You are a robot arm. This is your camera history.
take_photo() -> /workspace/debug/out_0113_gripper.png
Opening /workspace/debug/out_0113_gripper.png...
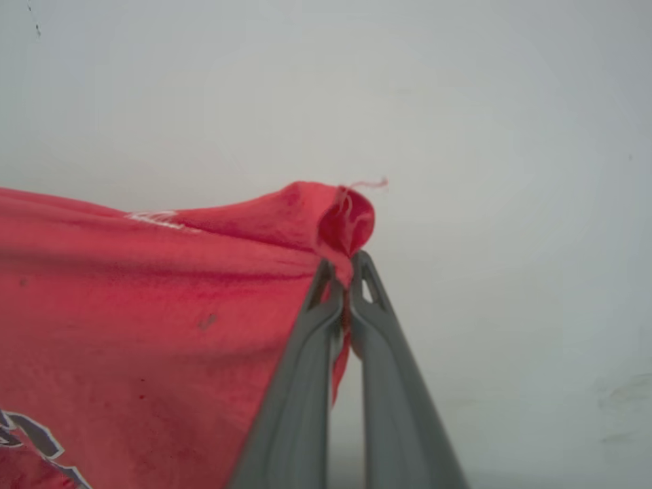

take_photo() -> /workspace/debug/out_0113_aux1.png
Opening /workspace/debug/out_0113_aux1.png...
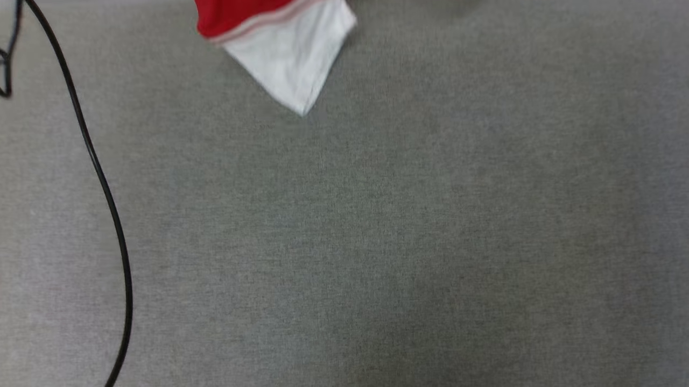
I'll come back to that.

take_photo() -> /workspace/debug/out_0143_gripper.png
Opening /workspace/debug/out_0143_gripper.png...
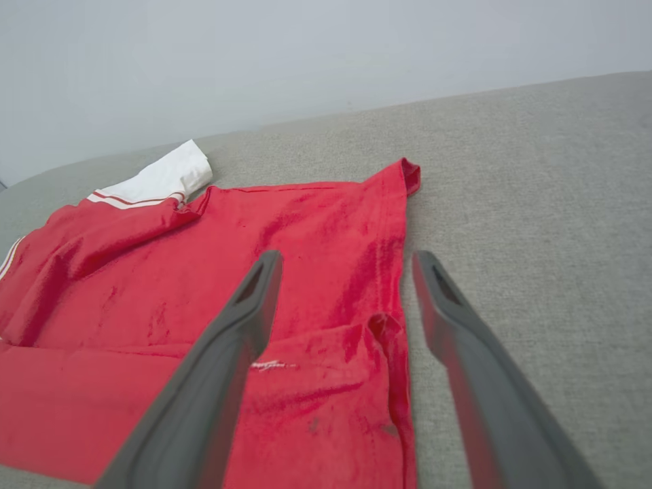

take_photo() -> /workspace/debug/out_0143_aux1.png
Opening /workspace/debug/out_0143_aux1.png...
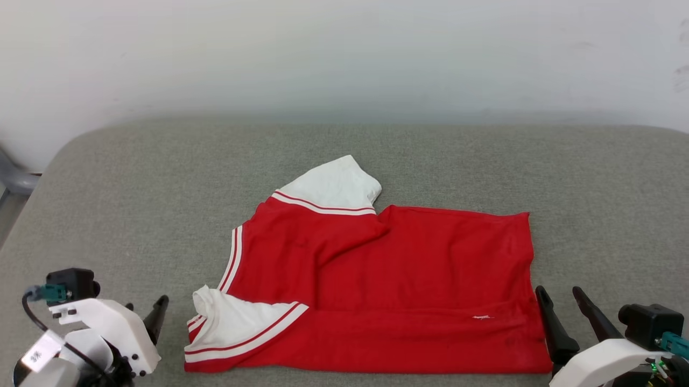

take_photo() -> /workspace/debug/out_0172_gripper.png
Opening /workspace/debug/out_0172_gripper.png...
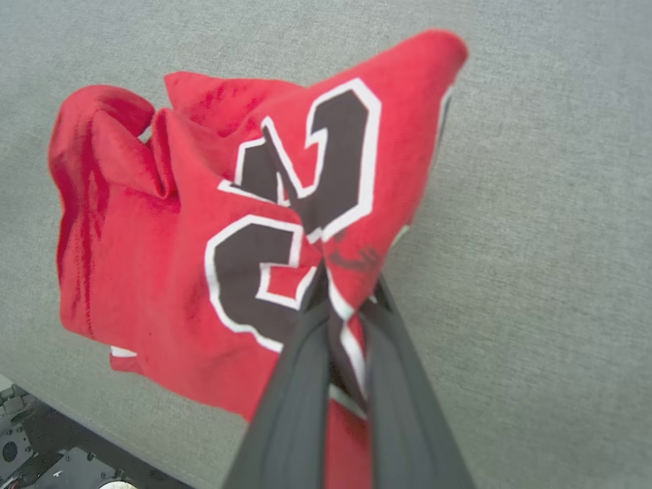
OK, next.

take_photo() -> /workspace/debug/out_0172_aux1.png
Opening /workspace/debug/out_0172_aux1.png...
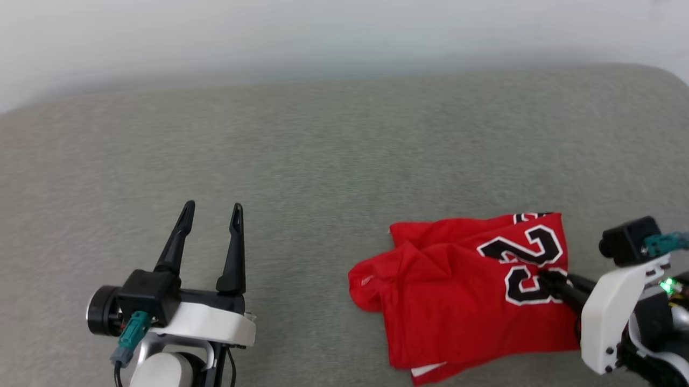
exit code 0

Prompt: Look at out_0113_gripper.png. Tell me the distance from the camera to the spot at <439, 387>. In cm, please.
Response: Looking through the camera, the spot at <439, 387> is about 42.6 centimeters away.

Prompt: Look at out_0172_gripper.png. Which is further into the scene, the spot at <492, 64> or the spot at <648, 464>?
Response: Looking at the spot at <492, 64> and the spot at <648, 464>, the one further back is the spot at <492, 64>.

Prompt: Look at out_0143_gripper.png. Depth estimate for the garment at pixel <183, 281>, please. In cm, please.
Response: In camera coordinates, the garment at pixel <183, 281> has a depth of 25.5 centimeters.

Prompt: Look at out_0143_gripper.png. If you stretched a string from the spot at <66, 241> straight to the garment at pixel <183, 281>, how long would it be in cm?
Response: The real-world distance between the spot at <66, 241> and the garment at pixel <183, 281> is approximately 15.8 centimeters.

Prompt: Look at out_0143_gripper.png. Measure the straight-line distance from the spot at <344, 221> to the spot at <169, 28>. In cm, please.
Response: The actual distance between the spot at <344, 221> and the spot at <169, 28> is close to 53.1 centimeters.

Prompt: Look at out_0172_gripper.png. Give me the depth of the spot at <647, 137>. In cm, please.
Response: The camera sees the spot at <647, 137> at a depth of 17.7 centimeters.

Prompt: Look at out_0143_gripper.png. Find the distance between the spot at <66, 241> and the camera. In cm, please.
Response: From the lens, the spot at <66, 241> is about 32.3 centimeters away.

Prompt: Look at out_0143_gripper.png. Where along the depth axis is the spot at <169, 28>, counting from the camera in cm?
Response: From where the picture was taken, the spot at <169, 28> is about 54.4 centimeters away.

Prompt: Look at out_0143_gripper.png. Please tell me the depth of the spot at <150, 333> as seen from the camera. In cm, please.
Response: The depth at the spot at <150, 333> is 23.0 centimeters.

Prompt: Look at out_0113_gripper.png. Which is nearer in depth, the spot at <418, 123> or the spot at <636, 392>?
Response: Between the spot at <418, 123> and the spot at <636, 392>, the one that comes first in depth is the spot at <418, 123>.

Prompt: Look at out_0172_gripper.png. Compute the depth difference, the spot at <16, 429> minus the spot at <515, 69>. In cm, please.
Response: The distance from the camera to the spot at <16, 429> minus the distance to the spot at <515, 69> comes out to 22.1 centimeters.

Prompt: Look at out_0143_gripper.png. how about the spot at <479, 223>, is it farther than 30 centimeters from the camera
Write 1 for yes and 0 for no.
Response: 0

